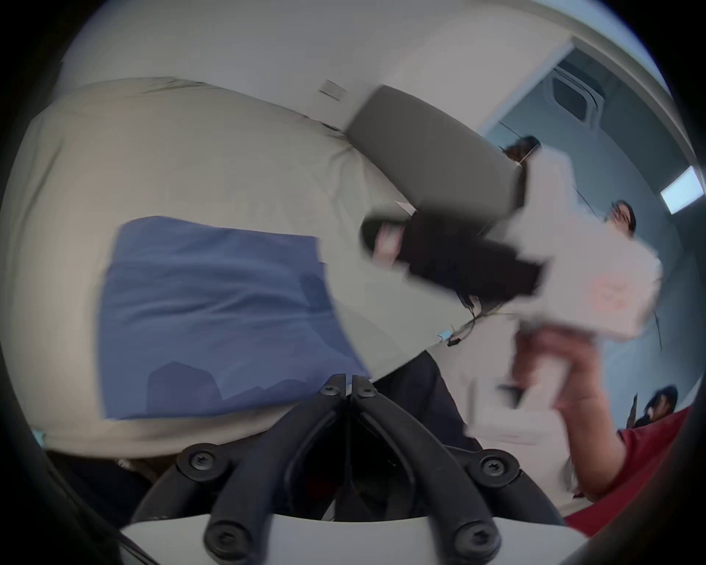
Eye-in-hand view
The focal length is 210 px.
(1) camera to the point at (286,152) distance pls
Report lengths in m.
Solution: 0.507m
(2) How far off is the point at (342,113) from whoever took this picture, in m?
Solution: 1.182m
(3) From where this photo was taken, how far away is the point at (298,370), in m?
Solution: 0.192m
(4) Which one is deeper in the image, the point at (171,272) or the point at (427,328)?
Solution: the point at (427,328)
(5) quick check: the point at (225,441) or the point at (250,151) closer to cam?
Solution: the point at (225,441)
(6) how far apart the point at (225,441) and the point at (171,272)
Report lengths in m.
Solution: 0.170m
